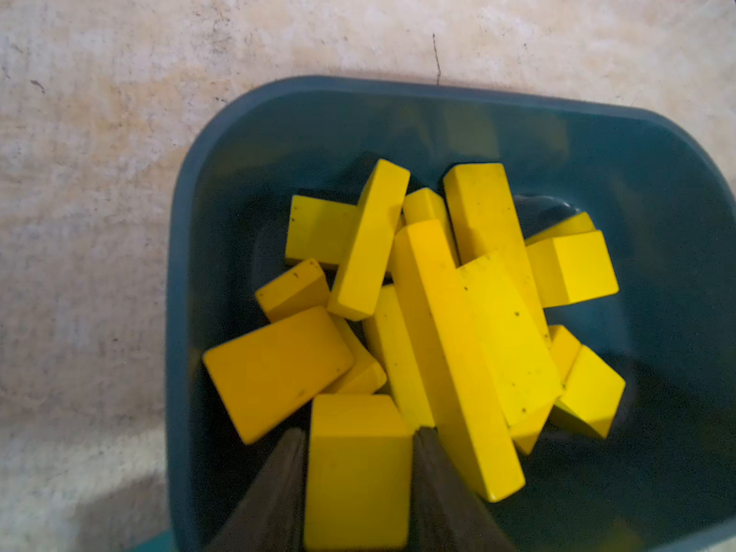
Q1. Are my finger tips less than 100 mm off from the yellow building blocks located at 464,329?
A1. yes

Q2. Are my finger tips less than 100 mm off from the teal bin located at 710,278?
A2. no

